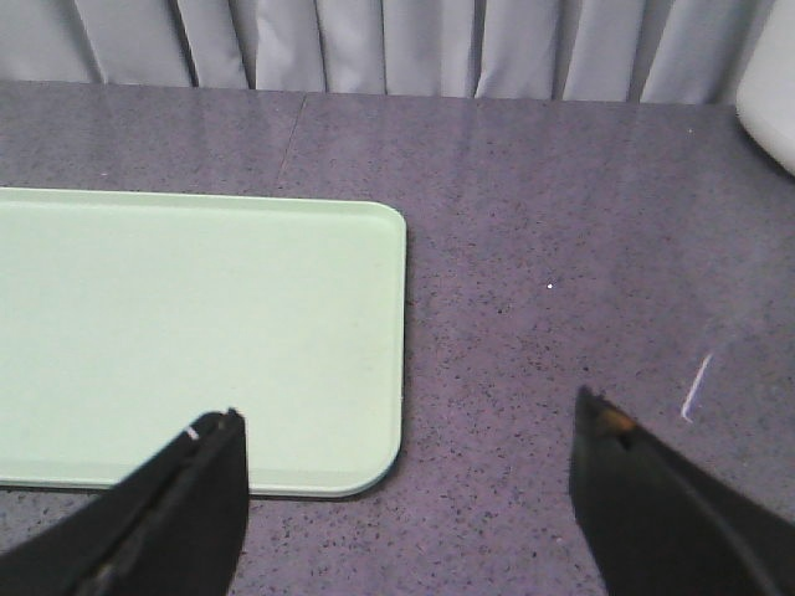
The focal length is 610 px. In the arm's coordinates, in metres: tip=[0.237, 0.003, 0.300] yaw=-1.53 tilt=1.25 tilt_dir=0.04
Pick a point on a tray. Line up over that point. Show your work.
Tray: at (155, 311)
Where the gripper would land: below the image
Offset right in the image ≈ -0.166 m
Offset up in the image ≈ 0.242 m
Image right, in the arm's axes = (cos(yaw), sin(yaw)) = (cos(-1.53), sin(-1.53)) = (0.041, -0.999)
Image up, in the arm's axes = (-sin(yaw), cos(yaw)) = (0.999, 0.041)
Move = offset right × image right + offset up × image up = -0.166 × (0.041, -0.999) + 0.242 × (0.999, 0.041) = (0.235, 0.176) m
Target = tip + move = (0.237, 0.003) + (0.235, 0.176) = (0.472, 0.179) m
Length of the move = √(0.235² + 0.176²) = 0.294 m
Lined up already (within 0.02 m)? 0.294 ≥ 0.02, so no
